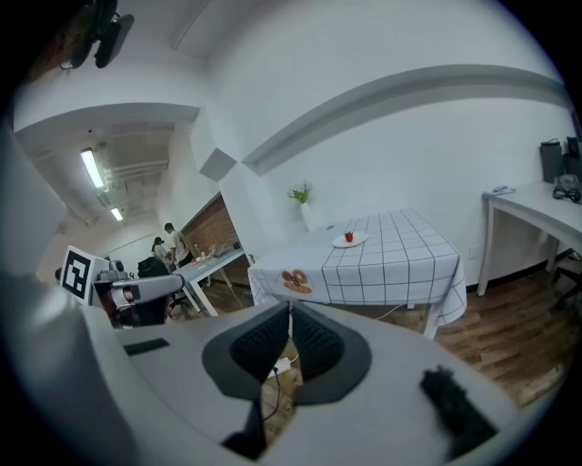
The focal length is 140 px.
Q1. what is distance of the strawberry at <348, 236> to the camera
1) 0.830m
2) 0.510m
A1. 2

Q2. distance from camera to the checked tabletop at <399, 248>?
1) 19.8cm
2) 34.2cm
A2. 2

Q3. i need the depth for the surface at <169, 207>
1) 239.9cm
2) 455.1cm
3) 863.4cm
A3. 1

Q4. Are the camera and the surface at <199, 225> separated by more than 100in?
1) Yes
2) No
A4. 2

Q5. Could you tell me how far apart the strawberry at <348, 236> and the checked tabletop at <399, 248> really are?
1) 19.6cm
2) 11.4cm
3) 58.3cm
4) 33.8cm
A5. 1

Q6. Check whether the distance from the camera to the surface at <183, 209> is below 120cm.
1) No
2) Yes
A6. 1

